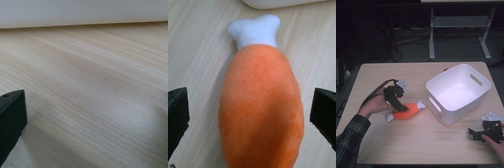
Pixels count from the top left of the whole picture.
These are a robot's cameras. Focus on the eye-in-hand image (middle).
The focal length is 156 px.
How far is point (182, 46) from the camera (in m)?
0.181
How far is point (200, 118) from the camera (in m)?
0.167
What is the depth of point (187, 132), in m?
0.165
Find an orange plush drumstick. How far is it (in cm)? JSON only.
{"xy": [261, 108], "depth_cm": 12.1}
